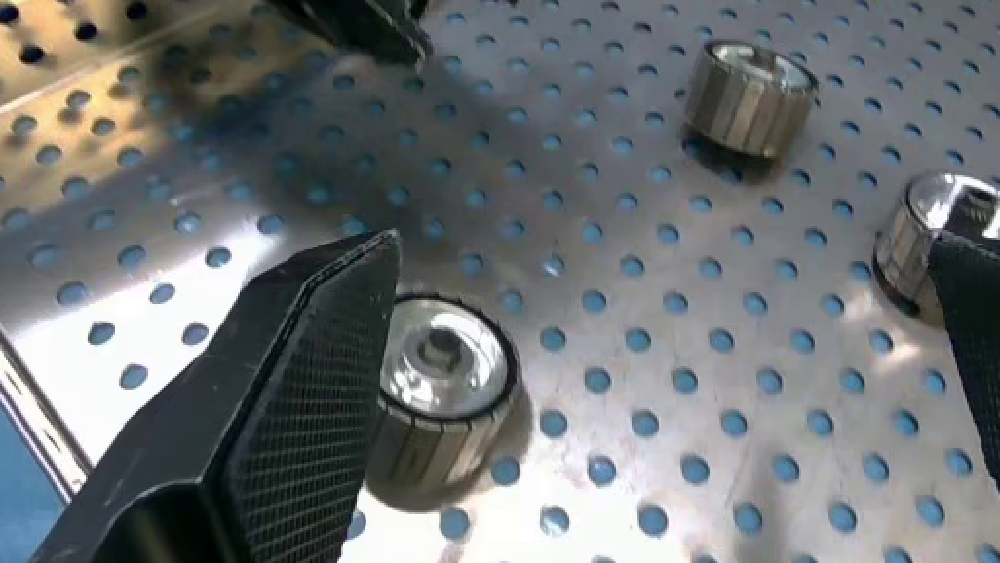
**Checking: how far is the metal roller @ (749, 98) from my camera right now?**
213 mm

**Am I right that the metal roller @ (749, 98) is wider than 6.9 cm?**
No

